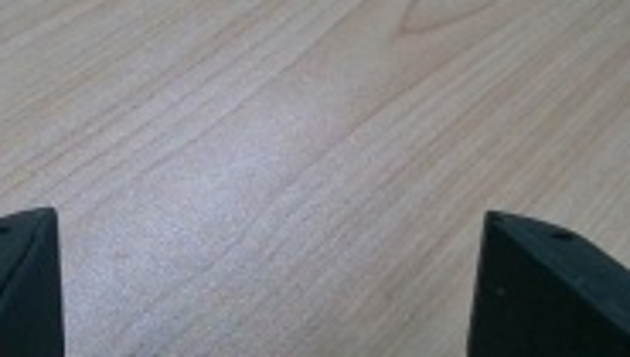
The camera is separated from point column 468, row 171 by 15 cm.
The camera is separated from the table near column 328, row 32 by 17 cm.
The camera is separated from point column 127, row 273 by 12 cm.
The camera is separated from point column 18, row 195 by 13 cm.
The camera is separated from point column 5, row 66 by 14 cm.
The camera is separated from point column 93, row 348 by 11 cm.
